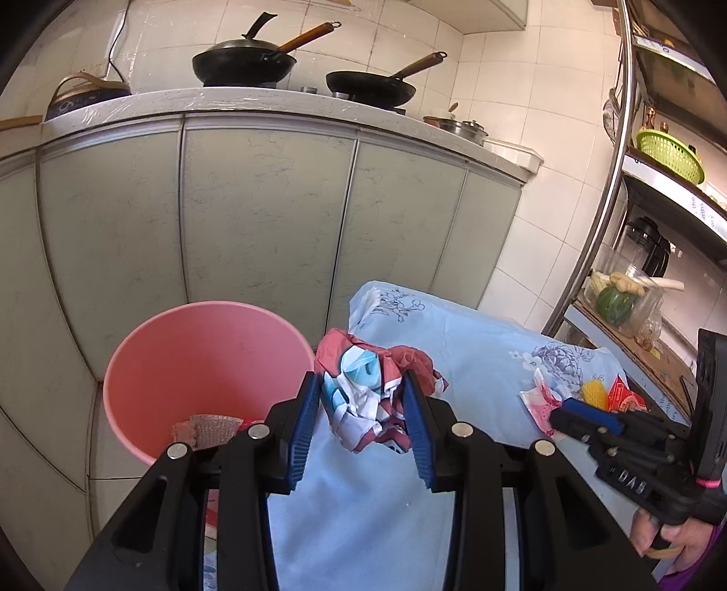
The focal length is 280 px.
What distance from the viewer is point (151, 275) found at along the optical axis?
513 mm

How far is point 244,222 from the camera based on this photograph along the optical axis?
57.0cm

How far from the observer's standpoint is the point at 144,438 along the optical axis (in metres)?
0.207

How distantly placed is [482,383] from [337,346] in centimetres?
24.8

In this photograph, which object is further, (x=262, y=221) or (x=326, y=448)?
(x=262, y=221)

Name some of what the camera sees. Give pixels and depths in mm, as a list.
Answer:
- pink bin [136, 359]: 234 mm
- crumpled wrapper wad [370, 400]: 105 mm

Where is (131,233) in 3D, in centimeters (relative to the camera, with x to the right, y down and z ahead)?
(-49.6, -16.2, 43.7)

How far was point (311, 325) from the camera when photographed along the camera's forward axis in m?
0.843

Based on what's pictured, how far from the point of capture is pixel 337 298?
83.2cm

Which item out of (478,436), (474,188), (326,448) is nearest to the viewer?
(478,436)

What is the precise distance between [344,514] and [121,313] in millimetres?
697

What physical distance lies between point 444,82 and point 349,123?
3.393 ft

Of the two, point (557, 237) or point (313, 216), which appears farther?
point (557, 237)

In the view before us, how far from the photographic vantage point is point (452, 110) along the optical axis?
1.004m

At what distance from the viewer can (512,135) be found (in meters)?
0.913

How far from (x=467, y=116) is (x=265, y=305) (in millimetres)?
1289

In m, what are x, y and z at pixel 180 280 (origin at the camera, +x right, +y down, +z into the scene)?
(-0.427, -0.065, 0.561)

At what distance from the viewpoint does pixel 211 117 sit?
400 millimetres
